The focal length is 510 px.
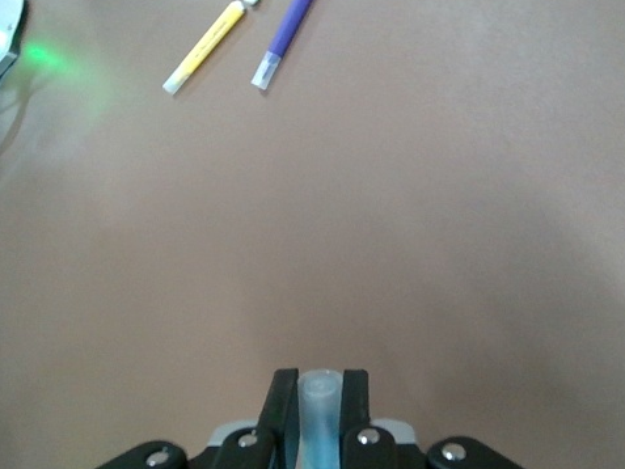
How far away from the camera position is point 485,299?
326mm

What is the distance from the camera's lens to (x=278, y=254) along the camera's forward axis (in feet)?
1.462

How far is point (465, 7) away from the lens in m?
0.379

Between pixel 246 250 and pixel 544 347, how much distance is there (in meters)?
0.269

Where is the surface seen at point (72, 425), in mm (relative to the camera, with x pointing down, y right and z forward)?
(207, -260, 580)

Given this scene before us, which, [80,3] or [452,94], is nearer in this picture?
[452,94]

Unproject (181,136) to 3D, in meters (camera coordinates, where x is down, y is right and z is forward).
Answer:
(-0.109, -0.144, 0.570)

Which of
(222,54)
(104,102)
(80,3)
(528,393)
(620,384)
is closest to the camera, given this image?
(620,384)

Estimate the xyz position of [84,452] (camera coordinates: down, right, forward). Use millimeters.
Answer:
(227, -237, 556)

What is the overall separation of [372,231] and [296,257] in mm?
76

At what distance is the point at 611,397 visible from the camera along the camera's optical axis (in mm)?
271

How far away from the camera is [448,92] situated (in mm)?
373

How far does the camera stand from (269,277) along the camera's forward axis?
447 millimetres

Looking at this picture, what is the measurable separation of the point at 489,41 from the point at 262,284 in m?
0.271

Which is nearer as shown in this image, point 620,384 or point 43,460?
point 620,384

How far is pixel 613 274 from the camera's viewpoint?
282mm

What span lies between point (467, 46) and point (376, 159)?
0.110m

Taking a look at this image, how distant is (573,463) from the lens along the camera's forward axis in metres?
0.277

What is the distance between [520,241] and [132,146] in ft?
1.576

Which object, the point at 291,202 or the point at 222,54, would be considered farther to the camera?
the point at 222,54

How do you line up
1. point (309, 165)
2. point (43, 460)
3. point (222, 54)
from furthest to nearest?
point (43, 460) > point (222, 54) > point (309, 165)

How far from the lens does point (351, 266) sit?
39.6 cm

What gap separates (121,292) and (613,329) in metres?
0.485
